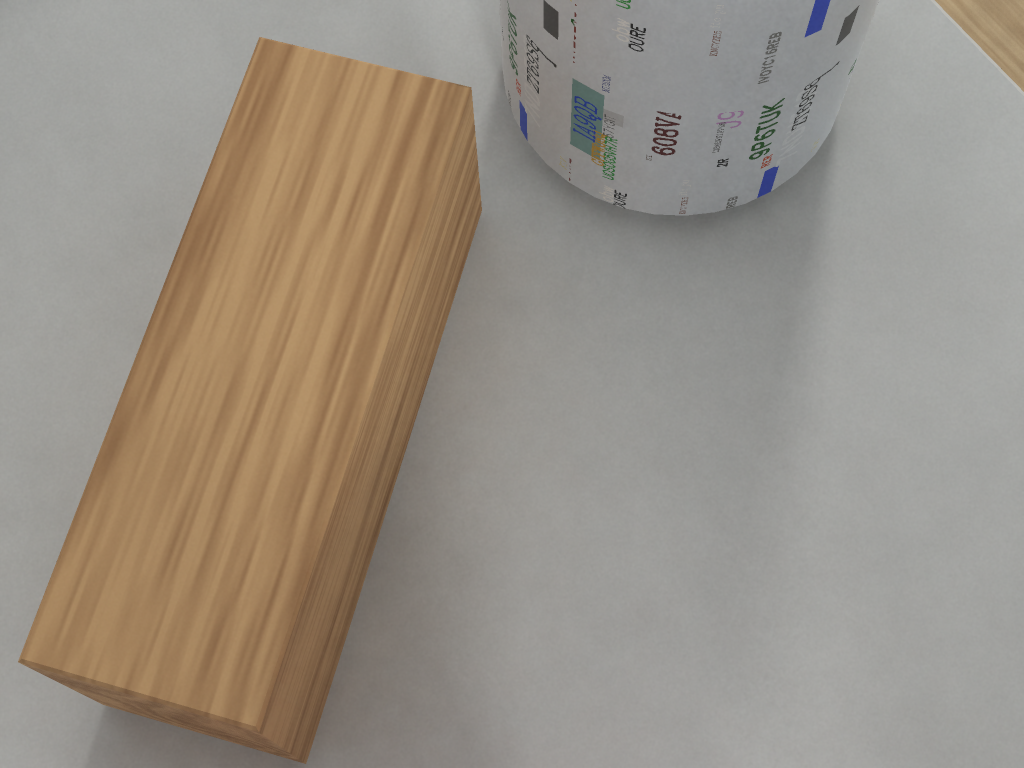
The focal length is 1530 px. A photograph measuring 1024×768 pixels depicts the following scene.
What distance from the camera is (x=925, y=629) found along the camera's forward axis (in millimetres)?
303

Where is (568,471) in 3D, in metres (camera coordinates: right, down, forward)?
(0.012, 0.018, 0.315)

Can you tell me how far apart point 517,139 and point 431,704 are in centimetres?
12.6

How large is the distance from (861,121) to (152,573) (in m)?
0.186

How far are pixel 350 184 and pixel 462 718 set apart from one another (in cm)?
10.6

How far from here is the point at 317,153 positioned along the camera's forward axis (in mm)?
280

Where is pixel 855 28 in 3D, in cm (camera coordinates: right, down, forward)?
(6.4, -6.6, 28.2)

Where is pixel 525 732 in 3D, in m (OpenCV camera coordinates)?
(0.003, 0.068, 0.297)

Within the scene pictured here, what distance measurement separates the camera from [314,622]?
268 millimetres

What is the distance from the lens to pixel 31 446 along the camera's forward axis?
1.046 feet

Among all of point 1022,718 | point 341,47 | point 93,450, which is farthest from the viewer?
point 341,47

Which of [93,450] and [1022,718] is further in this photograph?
[93,450]

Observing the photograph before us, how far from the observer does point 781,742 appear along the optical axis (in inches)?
11.65

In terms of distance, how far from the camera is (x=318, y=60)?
0.942 feet

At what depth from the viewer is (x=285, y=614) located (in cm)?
25.2

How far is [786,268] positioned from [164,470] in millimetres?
143

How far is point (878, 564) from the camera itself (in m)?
0.307

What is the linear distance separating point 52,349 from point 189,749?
91 millimetres

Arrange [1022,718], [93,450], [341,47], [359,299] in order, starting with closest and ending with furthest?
[359,299]
[1022,718]
[93,450]
[341,47]

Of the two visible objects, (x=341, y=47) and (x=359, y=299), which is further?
(x=341, y=47)

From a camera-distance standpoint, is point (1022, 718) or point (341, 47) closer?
point (1022, 718)

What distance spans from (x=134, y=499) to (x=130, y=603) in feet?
0.059

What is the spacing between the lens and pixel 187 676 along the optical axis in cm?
24.9
